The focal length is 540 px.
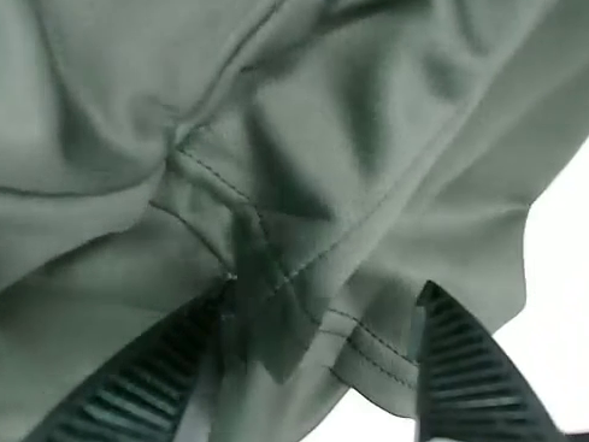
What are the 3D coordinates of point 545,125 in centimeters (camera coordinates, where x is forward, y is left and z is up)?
(13.8, -6.2, 2.4)

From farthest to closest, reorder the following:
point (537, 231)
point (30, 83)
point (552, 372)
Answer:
point (552, 372)
point (537, 231)
point (30, 83)

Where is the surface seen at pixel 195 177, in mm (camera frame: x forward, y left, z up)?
(120, 22, 10)

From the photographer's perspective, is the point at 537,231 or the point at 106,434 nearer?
the point at 106,434

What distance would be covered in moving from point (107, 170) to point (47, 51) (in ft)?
0.068

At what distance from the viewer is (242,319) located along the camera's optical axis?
0.131 meters

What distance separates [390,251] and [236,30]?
0.074 metres

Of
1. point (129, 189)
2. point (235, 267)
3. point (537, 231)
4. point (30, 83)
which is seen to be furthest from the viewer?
point (537, 231)

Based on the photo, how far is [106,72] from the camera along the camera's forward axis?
8.4 centimetres

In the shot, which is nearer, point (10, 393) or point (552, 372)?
point (10, 393)

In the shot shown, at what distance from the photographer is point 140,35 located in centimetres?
8.6

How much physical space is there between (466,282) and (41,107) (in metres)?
0.120

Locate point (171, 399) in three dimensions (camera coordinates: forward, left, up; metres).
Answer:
(0.092, 0.021, -0.030)

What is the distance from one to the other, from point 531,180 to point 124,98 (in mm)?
107

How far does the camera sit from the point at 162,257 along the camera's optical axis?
0.130 meters

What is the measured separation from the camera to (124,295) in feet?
0.434

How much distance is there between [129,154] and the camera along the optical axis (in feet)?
0.303

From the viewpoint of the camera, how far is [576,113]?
0.136 metres

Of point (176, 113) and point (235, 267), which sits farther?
point (235, 267)

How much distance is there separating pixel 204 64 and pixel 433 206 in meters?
0.076

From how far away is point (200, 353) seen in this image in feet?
0.345

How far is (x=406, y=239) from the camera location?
0.143m
